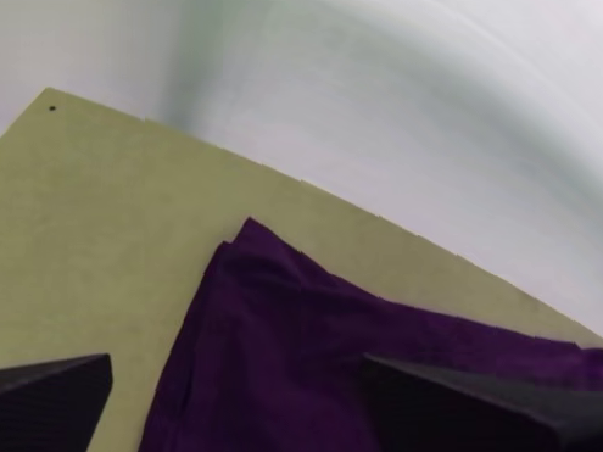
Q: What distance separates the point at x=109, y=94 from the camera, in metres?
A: It's roughly 0.452 meters from the lens.
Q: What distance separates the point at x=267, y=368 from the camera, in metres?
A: It's roughly 0.278 meters from the lens.
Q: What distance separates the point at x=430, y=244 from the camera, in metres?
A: It's roughly 0.441 meters from the lens.
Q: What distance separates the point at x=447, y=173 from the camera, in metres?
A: It's roughly 0.490 meters from the lens.
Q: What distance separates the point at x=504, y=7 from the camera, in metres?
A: It's roughly 0.326 meters from the lens.
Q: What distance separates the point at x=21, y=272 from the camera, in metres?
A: It's roughly 0.254 meters from the lens.
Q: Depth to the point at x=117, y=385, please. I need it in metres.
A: The camera is 0.243 meters from the point at x=117, y=385.
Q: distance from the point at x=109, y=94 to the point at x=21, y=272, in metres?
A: It's about 0.279 meters.
